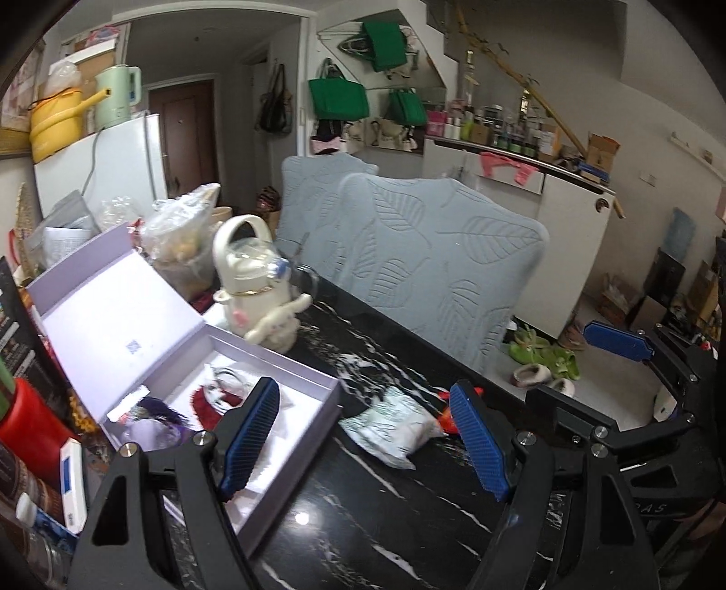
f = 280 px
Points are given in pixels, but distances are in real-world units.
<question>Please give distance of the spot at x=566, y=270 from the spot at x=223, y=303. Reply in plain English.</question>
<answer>distance from the spot at x=566, y=270 to the spot at x=223, y=303 is roughly 1583 millimetres</answer>
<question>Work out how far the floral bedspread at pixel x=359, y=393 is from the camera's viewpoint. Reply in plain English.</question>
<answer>I can't spot any floral bedspread.</answer>
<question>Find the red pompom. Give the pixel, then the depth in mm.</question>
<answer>x=211, y=399, 257 millimetres</answer>
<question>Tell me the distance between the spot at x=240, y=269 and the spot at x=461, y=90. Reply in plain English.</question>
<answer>From the spot at x=240, y=269 to the spot at x=461, y=90 it is 2055 millimetres.</answer>
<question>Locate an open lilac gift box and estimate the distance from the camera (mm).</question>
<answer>x=305, y=405, 325 millimetres</answer>
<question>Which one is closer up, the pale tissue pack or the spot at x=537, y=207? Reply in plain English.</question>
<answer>In the depth comparison of the pale tissue pack and the spot at x=537, y=207, the closer one is the pale tissue pack.</answer>
